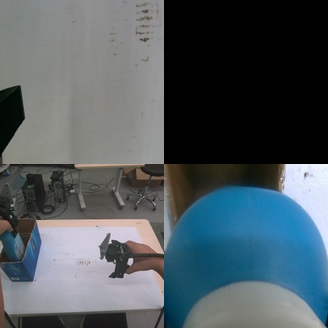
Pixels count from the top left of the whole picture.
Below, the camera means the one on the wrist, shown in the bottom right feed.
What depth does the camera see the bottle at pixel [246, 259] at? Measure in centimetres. The depth is 7.6 cm.
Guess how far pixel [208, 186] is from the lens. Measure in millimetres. Its depth is about 312 mm.
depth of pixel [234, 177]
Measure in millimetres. Maybe 313 mm.
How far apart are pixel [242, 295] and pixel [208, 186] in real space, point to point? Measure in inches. It comes to 10.9 in.
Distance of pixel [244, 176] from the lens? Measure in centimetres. That's 31.5 cm.
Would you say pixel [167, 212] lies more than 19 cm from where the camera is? yes
